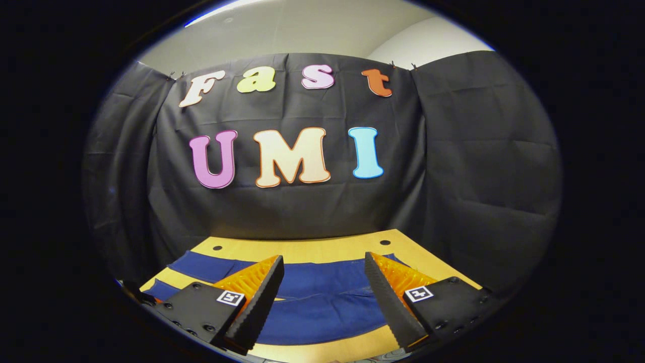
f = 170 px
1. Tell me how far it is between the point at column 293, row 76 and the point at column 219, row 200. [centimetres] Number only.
84.6
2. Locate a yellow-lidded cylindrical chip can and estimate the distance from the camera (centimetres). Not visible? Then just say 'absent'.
absent
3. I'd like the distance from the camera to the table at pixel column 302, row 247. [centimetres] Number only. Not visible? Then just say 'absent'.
67.4
